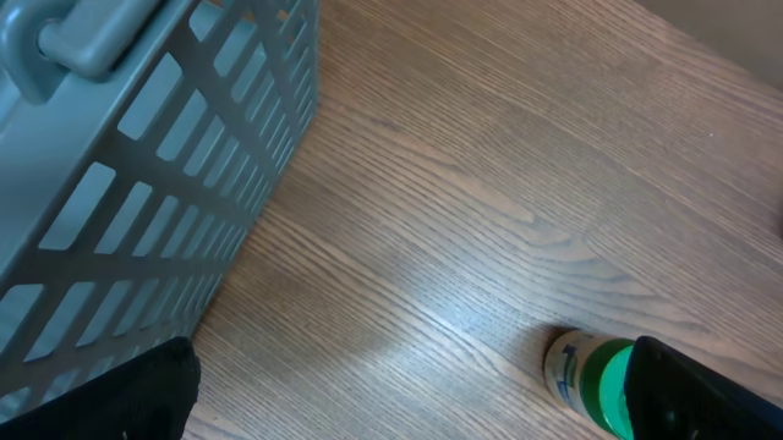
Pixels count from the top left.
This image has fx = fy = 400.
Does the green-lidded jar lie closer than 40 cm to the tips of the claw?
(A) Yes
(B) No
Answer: (A)
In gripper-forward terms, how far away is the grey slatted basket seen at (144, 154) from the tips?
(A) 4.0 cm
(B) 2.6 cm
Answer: (A)
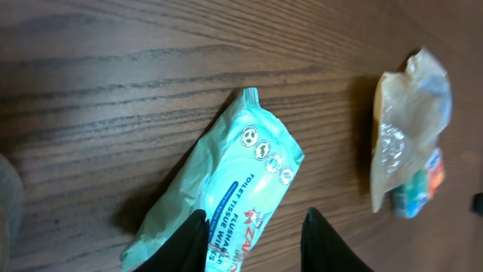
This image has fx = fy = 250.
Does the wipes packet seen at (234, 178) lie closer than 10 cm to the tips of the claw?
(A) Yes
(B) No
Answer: (A)
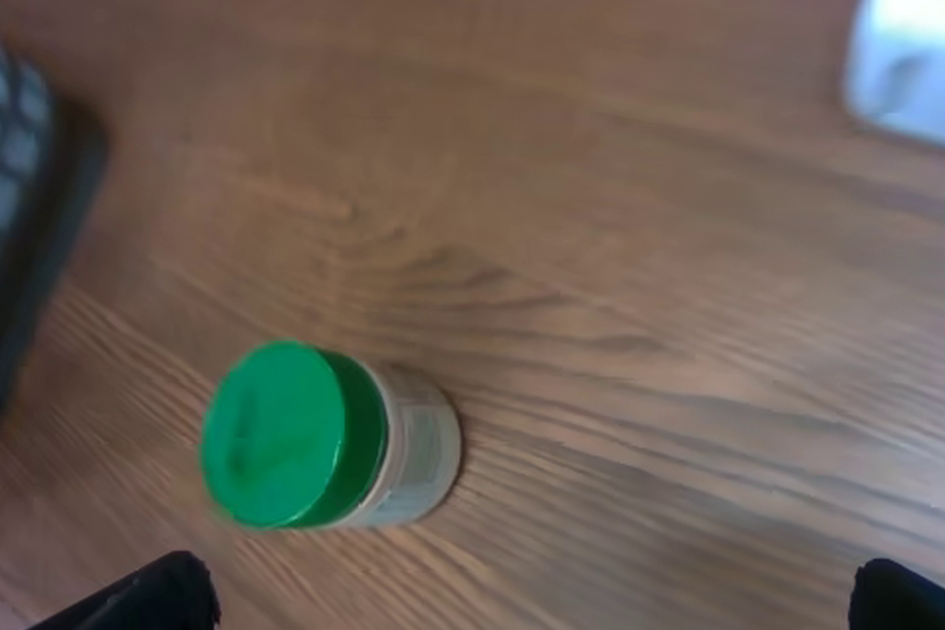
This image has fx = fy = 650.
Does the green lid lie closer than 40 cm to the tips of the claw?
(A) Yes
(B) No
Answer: (A)
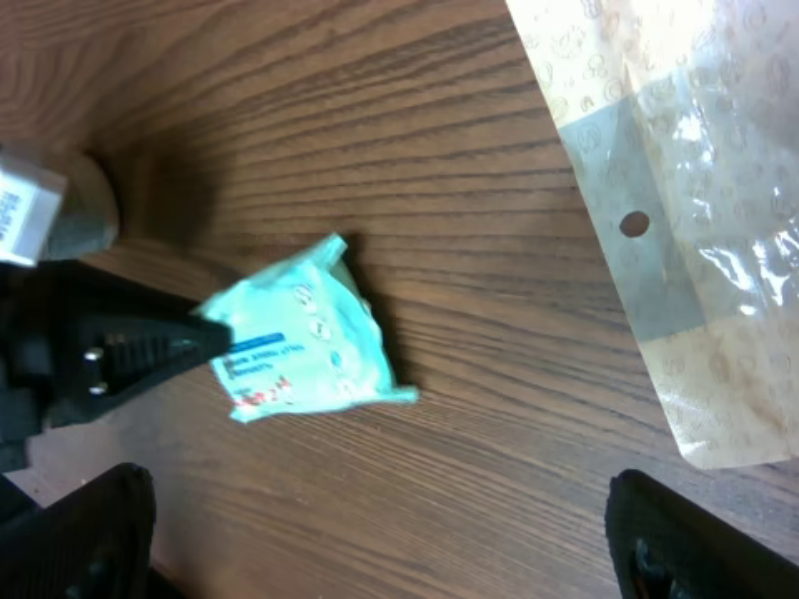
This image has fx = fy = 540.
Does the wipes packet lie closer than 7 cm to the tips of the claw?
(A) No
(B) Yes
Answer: (A)
